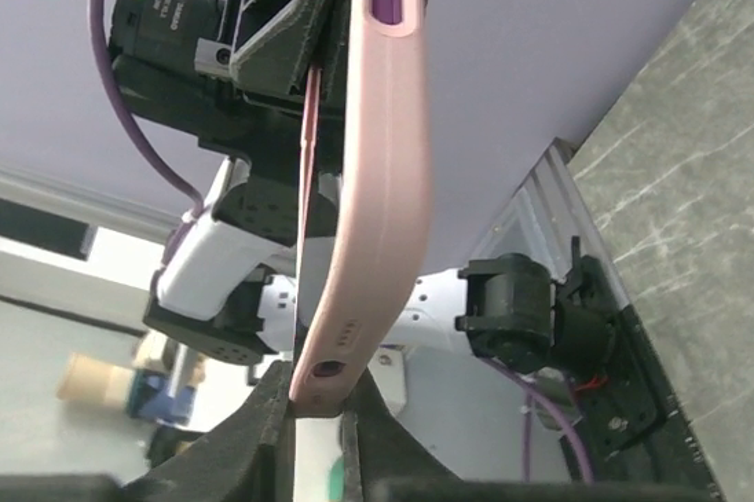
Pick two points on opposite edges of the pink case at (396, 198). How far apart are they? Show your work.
Physical size ≈ 1.1 cm
Edge pixels: (341, 191), (431, 204)
Size in pixels = √((431 − 341)² + (204 − 191)²) = 91 px
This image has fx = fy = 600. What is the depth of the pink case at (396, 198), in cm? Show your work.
Distance = focal length × physical size ÷ size in pixels = 600 × 1.1 ÷ 91 = 7.3 cm
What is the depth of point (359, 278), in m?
0.077
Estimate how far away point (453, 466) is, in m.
0.746
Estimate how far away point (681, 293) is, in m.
0.490
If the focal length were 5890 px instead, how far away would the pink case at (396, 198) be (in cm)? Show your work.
Distance = focal length × physical size ÷ size in pixels = 5890 × 1.1 ÷ 91 = 71.2 cm
